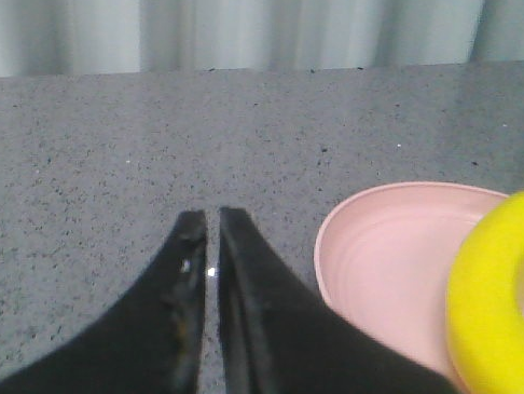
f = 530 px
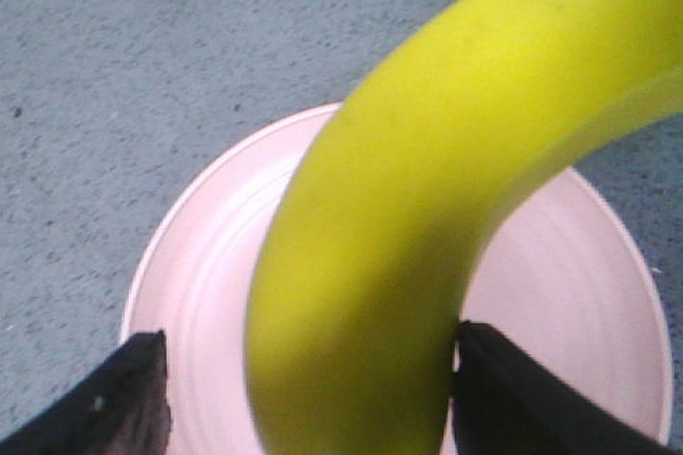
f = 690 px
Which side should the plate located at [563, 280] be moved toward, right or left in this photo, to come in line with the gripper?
left
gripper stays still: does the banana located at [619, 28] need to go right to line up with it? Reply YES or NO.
NO
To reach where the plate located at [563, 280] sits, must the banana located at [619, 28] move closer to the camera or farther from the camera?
farther
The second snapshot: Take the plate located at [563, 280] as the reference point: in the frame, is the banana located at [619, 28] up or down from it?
up
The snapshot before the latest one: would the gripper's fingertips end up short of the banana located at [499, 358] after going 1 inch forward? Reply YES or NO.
YES
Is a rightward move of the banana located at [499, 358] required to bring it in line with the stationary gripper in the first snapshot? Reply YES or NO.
NO
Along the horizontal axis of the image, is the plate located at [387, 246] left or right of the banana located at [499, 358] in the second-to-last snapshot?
left
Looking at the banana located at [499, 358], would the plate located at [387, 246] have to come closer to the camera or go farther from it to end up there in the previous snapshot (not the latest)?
closer
